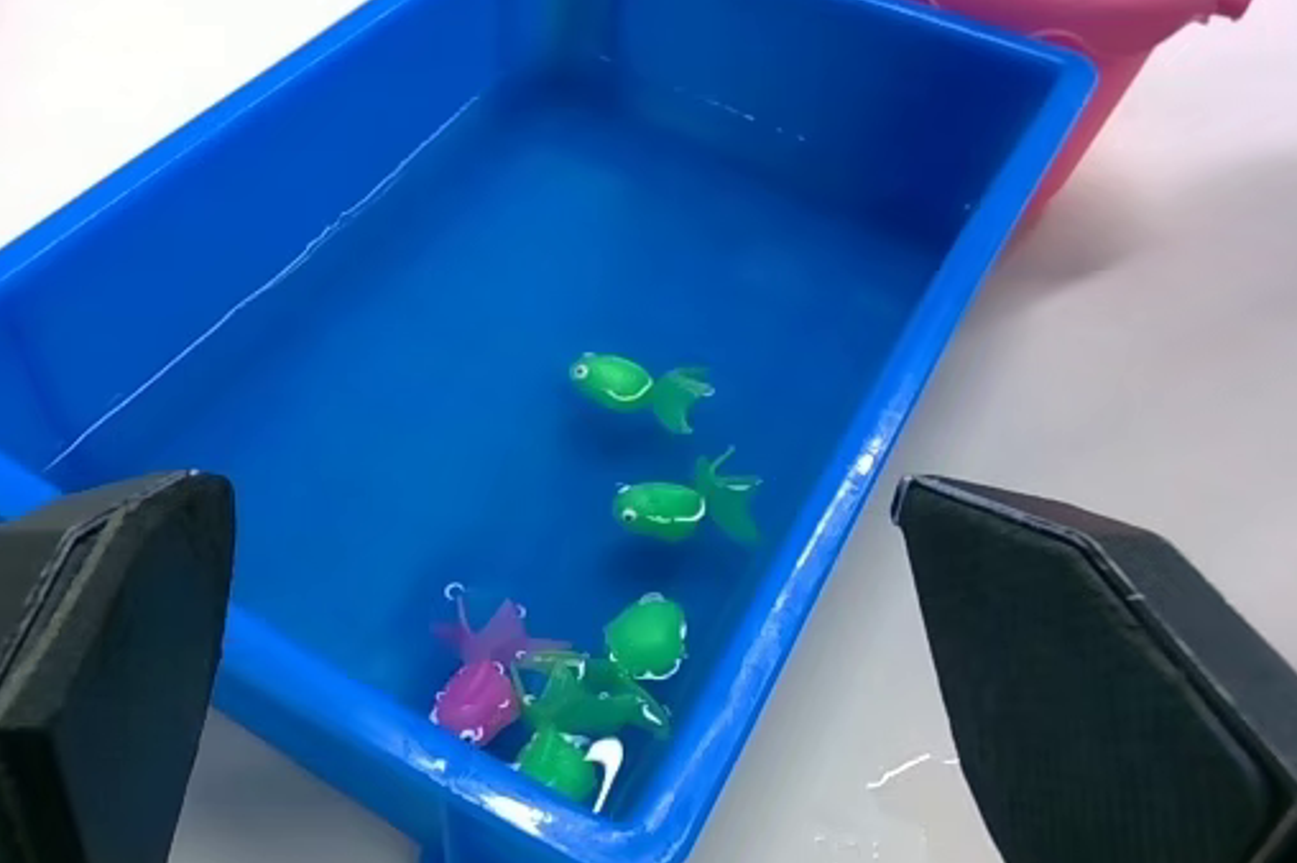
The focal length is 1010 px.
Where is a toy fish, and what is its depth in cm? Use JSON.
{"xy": [608, 379], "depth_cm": 28.3}
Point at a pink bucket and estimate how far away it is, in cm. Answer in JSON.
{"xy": [1109, 1], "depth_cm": 29.7}
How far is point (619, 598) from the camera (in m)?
0.253
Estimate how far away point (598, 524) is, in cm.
26.6
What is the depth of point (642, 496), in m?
0.260
